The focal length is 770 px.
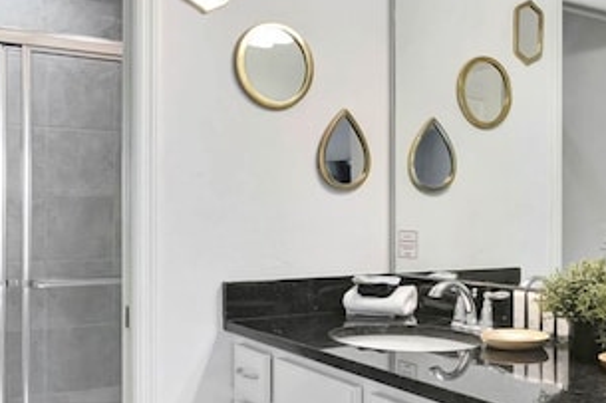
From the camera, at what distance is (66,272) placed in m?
3.25

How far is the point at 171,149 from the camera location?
2.21m

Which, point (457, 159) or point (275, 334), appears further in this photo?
point (457, 159)

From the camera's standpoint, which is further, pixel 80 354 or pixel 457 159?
pixel 80 354

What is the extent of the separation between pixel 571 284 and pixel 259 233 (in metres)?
1.00

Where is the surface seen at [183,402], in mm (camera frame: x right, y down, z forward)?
(-330, 565, 2235)

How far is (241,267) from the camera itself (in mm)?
2311

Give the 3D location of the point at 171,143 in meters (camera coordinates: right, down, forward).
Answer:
(-0.36, -0.16, 2.21)

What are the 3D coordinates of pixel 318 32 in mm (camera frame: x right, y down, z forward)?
(54, -533, 2446)

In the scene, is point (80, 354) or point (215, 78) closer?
point (215, 78)

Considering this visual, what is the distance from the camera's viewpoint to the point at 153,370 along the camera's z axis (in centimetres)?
219

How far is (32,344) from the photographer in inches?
128

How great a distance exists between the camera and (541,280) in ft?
6.63

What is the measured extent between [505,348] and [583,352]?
0.19m

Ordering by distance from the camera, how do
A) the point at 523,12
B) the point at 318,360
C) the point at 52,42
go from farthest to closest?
the point at 52,42 → the point at 523,12 → the point at 318,360

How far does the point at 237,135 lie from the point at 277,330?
0.60 meters

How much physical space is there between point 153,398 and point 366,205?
88 cm

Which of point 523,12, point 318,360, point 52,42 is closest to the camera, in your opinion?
point 318,360

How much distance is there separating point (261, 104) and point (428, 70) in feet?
1.82

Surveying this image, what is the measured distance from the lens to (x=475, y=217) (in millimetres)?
2312

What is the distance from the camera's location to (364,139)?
8.27 ft

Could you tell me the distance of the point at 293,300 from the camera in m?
2.37

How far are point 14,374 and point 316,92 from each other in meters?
1.78
